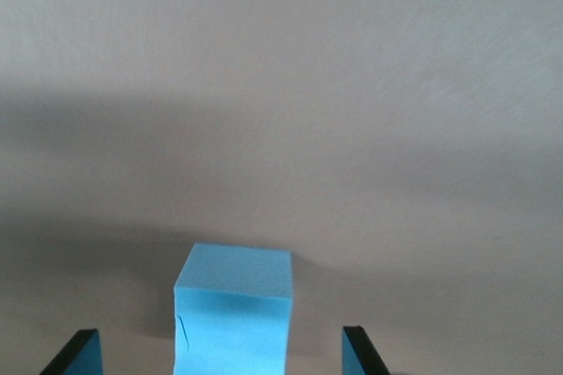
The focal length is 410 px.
Operator: Is the blue block beyond where the jaws end up after a 2.3 inches advance along their pointing direction?
Robot: nope
